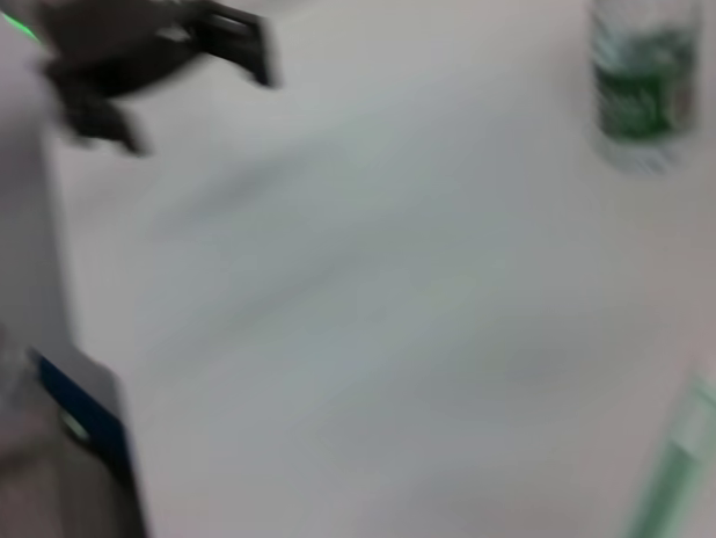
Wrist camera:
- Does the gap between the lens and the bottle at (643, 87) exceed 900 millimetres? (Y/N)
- N
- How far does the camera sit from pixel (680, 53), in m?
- Estimated at 0.392 metres.
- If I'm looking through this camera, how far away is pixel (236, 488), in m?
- I'd say 0.377 metres.
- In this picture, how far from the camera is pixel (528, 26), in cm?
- Roughly 56.7 centimetres from the viewpoint.
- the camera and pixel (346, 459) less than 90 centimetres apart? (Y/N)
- Y
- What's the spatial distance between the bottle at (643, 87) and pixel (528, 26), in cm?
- 18.7 centimetres or so.
